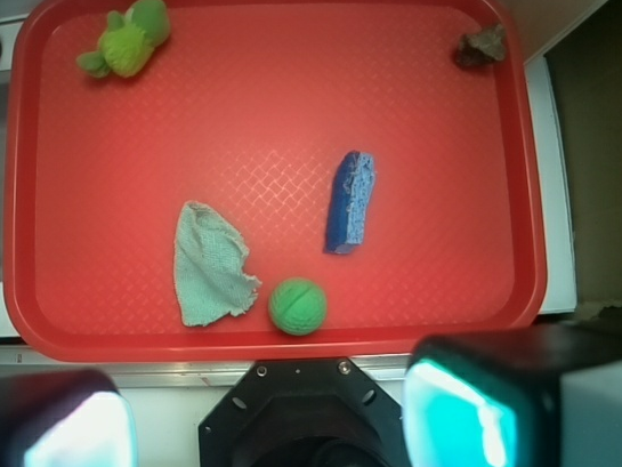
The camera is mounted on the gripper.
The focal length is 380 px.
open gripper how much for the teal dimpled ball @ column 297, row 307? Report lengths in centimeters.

It measures about 4.0 centimeters.

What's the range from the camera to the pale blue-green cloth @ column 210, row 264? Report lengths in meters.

Roughly 0.235 meters from the viewpoint.

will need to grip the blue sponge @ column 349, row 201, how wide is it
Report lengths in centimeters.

It's about 2.7 centimeters across.

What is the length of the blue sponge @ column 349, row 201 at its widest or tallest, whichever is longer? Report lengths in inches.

around 2.9 inches

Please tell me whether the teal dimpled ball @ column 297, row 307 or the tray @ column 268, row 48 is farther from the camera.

Farther: the tray

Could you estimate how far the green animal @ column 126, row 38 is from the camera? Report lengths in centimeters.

It's 25.8 centimeters away.

